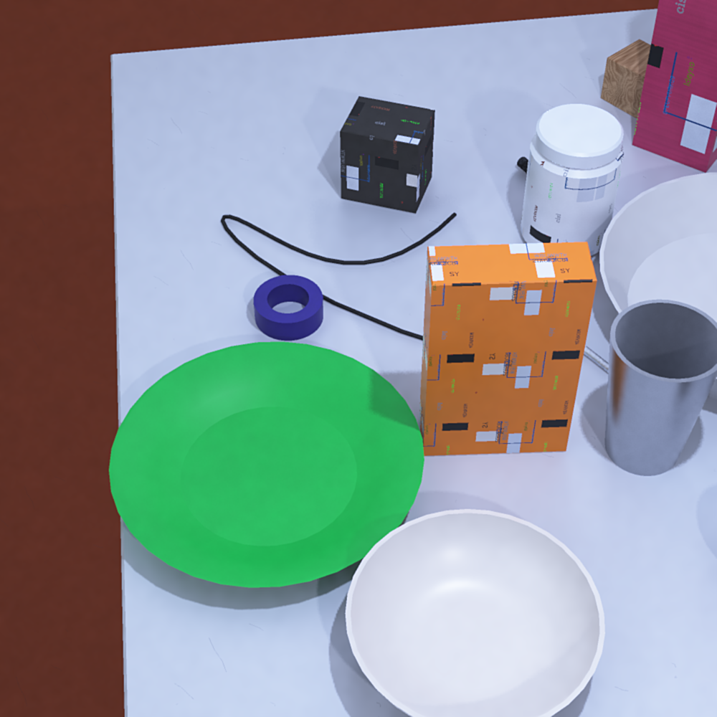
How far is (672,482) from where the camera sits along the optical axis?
0.872 meters

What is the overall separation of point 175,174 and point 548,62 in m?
0.379

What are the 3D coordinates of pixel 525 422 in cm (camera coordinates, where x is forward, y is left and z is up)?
(86.6, -11.4, -4.4)

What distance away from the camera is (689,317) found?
0.838m

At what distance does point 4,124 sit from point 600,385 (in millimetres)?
1656

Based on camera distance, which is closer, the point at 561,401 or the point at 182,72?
the point at 561,401

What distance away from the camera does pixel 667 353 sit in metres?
0.864

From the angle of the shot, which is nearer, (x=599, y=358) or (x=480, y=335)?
(x=480, y=335)

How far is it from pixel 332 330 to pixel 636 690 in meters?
0.356

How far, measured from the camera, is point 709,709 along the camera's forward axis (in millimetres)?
756

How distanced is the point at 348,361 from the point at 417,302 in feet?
0.339

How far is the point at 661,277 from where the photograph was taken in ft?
3.302

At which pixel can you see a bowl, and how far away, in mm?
(475,617), 795 mm

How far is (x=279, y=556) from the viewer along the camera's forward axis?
822 millimetres

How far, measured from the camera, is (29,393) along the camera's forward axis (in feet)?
6.092

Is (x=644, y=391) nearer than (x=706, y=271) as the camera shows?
Yes

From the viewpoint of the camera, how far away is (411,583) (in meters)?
0.804

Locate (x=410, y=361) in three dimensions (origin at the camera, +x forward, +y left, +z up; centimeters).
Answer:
(95.1, -3.9, -0.2)
